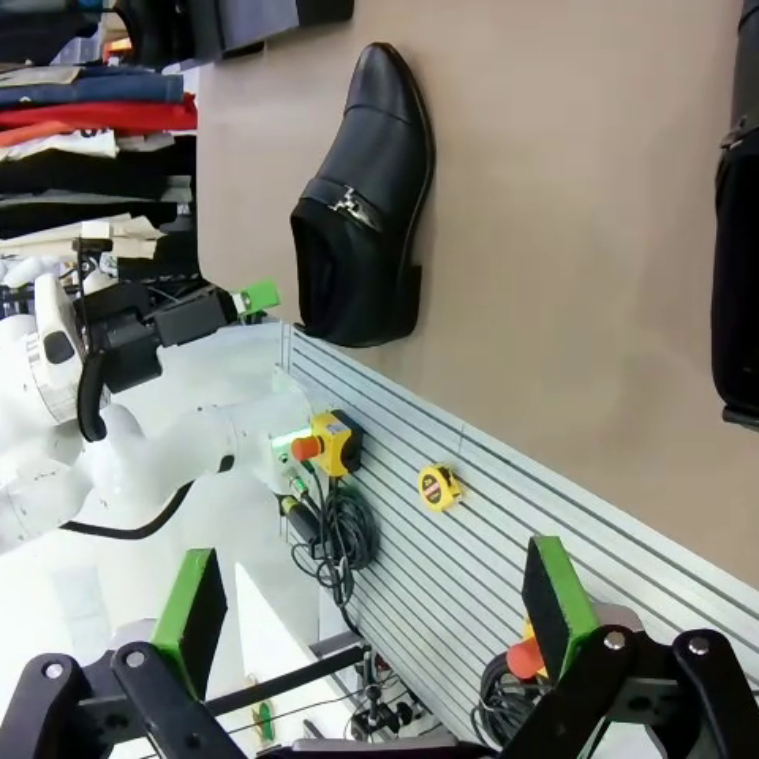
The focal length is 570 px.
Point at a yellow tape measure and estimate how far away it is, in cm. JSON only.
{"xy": [438, 486], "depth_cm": 73.3}
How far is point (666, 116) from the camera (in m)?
0.279
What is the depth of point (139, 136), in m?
1.621
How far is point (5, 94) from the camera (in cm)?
130.9
